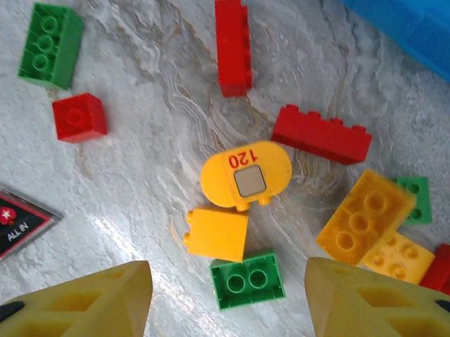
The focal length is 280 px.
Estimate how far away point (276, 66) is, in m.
0.22
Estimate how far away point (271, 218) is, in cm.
21.5
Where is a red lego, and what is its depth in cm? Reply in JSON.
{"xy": [328, 140], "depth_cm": 18.4}
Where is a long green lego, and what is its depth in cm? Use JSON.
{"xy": [416, 185], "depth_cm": 18.0}
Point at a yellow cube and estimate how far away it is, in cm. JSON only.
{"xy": [218, 234], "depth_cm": 18.6}
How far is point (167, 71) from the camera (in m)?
0.23
